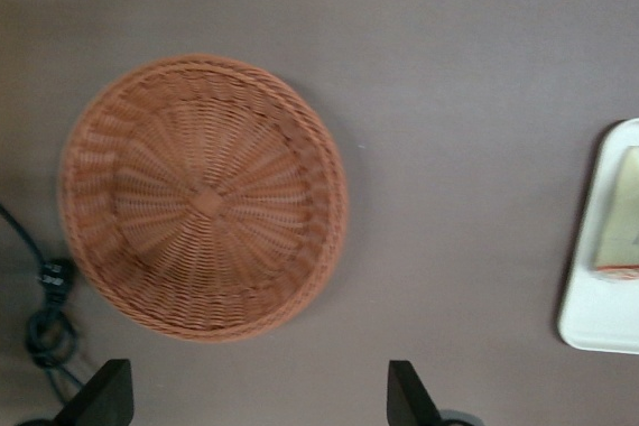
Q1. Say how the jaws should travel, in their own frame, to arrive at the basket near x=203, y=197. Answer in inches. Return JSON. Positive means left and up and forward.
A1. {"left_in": 3, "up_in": 1, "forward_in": 13}

